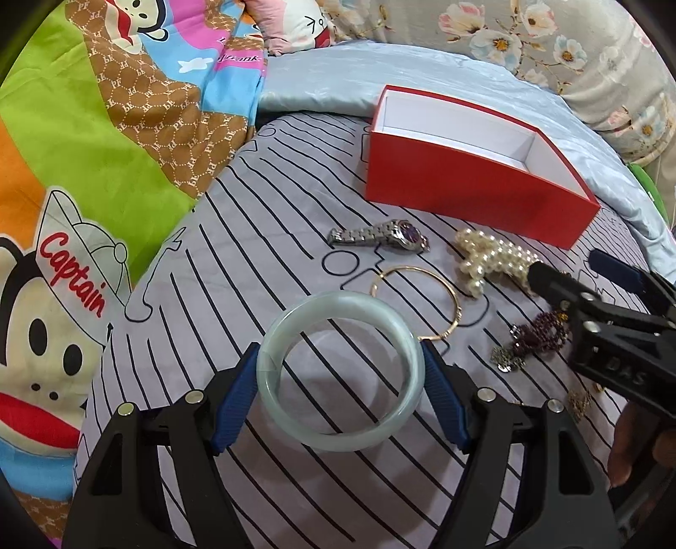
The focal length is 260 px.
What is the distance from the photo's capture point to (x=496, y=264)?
16.0 centimetres

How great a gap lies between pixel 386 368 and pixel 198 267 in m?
0.146

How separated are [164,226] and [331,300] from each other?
0.731ft

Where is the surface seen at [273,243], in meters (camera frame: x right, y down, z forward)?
(-0.048, -0.023, 0.189)

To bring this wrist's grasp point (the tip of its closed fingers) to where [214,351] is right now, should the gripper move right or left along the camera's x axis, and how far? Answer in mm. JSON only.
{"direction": "left", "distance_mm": 74}

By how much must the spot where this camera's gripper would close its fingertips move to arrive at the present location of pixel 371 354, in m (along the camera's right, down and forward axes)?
(0.020, 0.012, 0.013)

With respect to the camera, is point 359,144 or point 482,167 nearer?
point 482,167

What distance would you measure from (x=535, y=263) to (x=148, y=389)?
9.76 inches

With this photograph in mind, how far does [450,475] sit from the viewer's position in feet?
0.333

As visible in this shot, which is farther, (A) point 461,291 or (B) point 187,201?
(B) point 187,201

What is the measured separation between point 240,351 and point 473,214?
210 millimetres

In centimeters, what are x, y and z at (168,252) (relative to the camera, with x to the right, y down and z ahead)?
(-13.8, -1.8, 17.9)

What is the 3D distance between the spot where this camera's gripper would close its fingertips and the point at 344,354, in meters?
0.017

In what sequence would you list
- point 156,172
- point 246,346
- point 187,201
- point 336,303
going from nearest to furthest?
point 336,303 → point 246,346 → point 156,172 → point 187,201

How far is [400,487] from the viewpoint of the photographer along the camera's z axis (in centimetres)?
10.0

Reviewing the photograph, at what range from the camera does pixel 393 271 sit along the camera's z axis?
0.177 meters

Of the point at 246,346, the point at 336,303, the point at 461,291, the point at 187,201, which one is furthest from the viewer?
the point at 187,201

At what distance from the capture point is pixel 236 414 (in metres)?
0.073

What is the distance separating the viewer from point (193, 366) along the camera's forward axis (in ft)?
0.437

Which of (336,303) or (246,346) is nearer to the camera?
(336,303)

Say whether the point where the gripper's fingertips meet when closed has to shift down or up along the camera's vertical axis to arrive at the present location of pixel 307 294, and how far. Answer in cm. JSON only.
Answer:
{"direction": "up", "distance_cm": 2.2}

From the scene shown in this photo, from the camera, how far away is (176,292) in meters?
0.159

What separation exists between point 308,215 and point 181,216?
0.163m

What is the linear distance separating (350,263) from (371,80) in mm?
378

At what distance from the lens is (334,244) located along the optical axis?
0.190 meters

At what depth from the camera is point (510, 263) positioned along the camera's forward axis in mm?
159

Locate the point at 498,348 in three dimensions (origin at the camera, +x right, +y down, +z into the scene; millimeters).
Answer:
(106, 49, 143)
